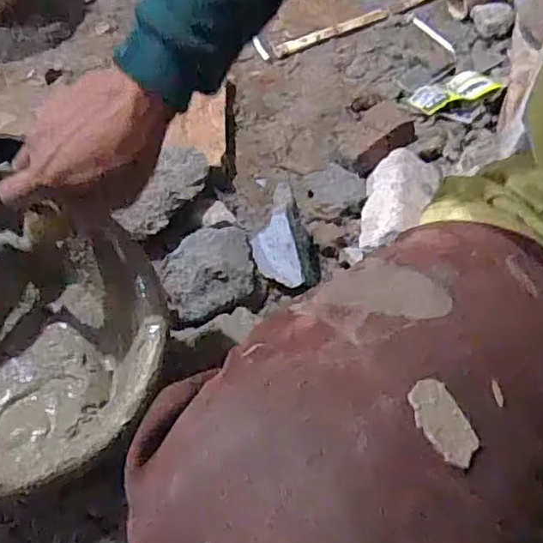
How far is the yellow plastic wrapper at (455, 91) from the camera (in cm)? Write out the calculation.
Opposite edges: (410, 107), (498, 79)
Real size ≈ 13.5 cm
Apparent size = √((498 − 410)² + (107 − 79)²) = 92 px
Focal length ≈ 610 px
Distance = focal length × real size ÷ apparent size = 610 × 13.5 ÷ 92 = 89.5 cm
